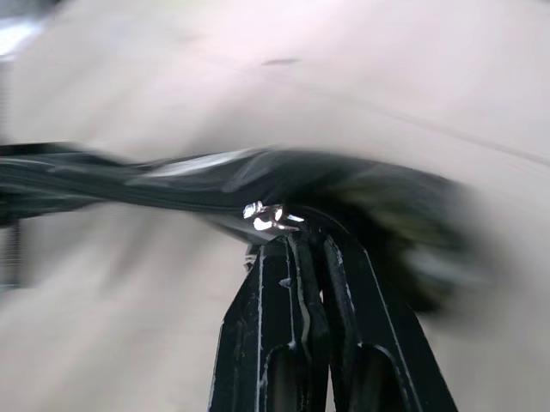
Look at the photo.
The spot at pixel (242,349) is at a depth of fifty-eight millimetres.
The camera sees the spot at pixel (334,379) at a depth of sixty-four millimetres.
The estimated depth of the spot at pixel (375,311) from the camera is sixty-two millimetres.
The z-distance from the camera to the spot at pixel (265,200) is one hundred twelve millimetres.
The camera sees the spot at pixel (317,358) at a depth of sixty-two millimetres.
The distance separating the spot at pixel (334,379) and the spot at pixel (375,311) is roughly sixteen millimetres.
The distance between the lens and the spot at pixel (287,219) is one hundred one millimetres.
